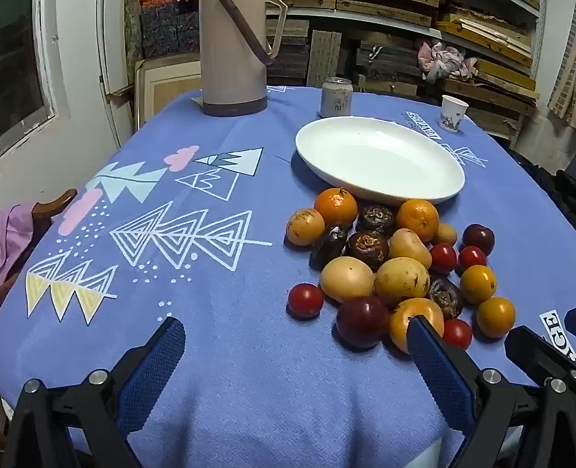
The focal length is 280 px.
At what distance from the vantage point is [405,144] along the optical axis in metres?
0.442

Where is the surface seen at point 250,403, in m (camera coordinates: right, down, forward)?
(-0.026, 0.112, 0.158)

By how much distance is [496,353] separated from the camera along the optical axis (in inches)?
6.89

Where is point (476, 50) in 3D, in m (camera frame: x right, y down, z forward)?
(1.084, -1.085, 1.047)

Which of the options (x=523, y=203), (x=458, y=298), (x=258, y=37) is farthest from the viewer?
(x=258, y=37)

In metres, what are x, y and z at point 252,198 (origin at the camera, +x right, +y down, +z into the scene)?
(-0.044, -0.044, 0.332)

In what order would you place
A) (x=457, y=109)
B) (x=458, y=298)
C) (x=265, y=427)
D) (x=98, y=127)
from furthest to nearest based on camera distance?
1. (x=98, y=127)
2. (x=457, y=109)
3. (x=458, y=298)
4. (x=265, y=427)

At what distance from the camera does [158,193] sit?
13.42 inches

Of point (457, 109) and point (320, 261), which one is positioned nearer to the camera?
point (320, 261)

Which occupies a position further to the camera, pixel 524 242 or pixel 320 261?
pixel 524 242

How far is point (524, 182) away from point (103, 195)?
2.511 ft

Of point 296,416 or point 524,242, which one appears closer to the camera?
point 296,416

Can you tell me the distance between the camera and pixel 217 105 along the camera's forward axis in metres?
0.553

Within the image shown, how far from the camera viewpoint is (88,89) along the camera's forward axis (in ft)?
3.317

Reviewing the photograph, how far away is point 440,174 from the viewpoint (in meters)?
0.378

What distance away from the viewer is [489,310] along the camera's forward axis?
0.599 feet

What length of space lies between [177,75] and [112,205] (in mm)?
1344

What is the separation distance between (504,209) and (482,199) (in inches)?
1.74

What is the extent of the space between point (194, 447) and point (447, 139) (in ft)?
2.234

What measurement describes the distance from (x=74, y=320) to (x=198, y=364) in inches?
5.37

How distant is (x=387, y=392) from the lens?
0.163 m

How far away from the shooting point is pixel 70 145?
1001 millimetres

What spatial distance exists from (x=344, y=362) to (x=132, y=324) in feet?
0.578
